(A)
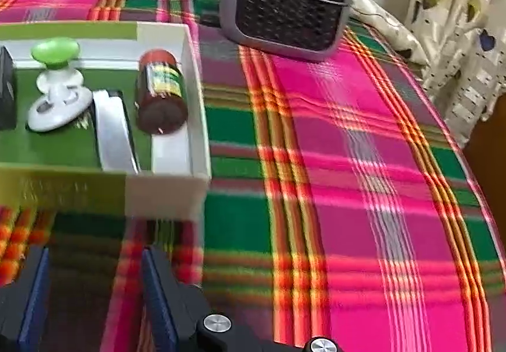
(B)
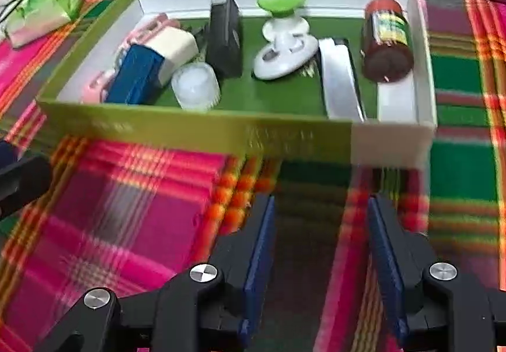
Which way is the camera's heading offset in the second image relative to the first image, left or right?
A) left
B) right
A) left
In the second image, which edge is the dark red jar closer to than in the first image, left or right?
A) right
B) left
A) right
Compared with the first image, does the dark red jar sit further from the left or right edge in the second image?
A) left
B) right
A) left
